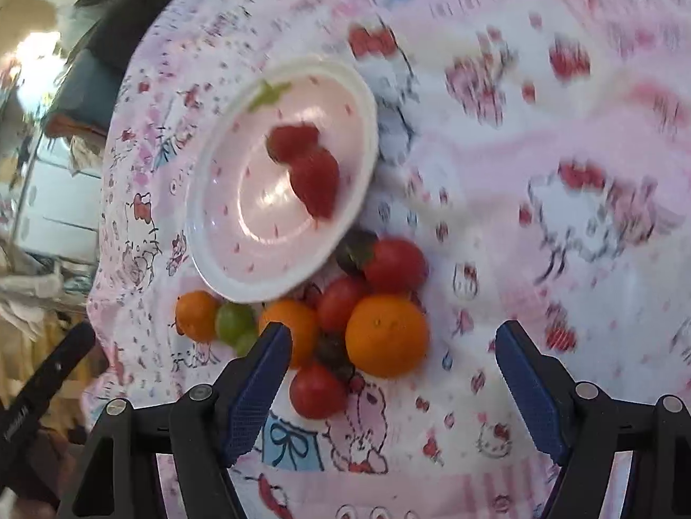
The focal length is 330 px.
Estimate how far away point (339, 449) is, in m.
0.164
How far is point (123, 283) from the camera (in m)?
0.327
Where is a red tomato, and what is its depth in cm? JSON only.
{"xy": [316, 393], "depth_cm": 16.0}
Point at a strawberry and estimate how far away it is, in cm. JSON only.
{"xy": [314, 173], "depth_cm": 20.0}
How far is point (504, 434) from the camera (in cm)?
12.4
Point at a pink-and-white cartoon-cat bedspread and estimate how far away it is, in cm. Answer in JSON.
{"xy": [596, 75], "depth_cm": 14.1}
